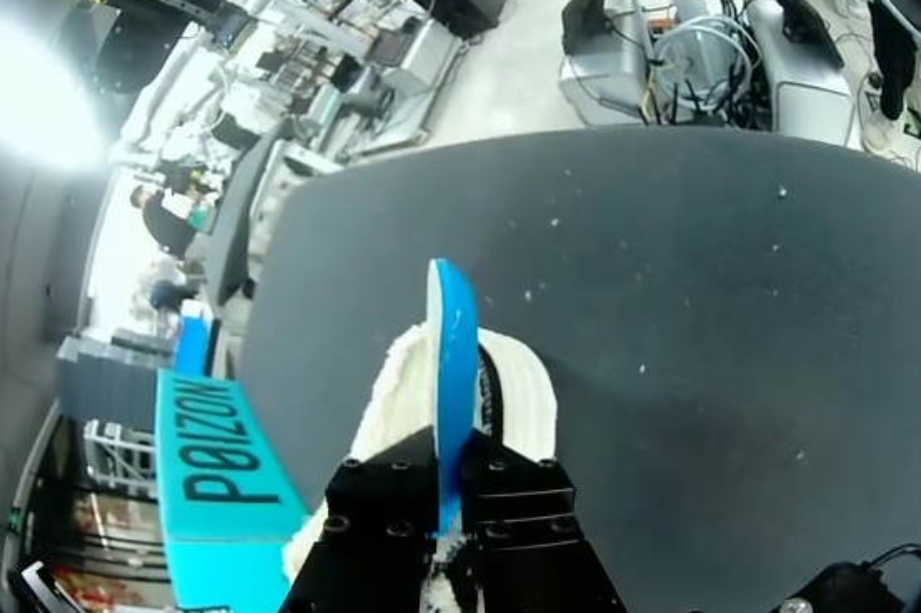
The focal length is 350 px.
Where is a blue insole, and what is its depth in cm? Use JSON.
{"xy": [453, 355], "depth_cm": 10.4}
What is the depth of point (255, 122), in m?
3.12
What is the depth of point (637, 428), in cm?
13.1
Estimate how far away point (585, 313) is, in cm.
16.2
